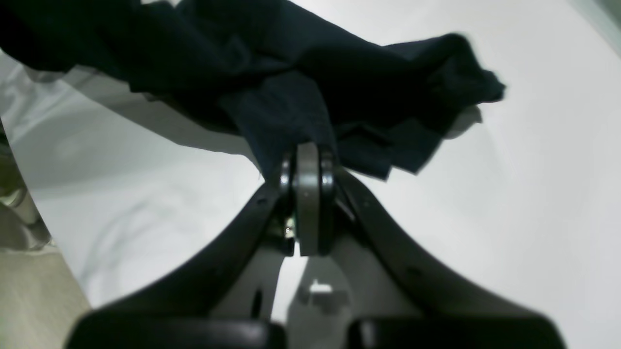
Give the depth of the spot at <405, 252> relative to the camera. (in cm)
Roughly 6.2 centimetres.
what is distance of the spot at <591, 308> to the camera
(in cm)
I'd estimate 27.5 centimetres.
I want to know how far the spot at <572, 202> is from the camera. (in cm)
The camera is 30.0 centimetres from the spot at <572, 202>.
What is the true 3D distance from the spot at <615, 62> to the spot at <572, 202> in cm?
Roughly 21.1 centimetres in a straight line.
Give the depth of the spot at <47, 97> relative to the camera. (in cm)
Maybe 32.7 centimetres.
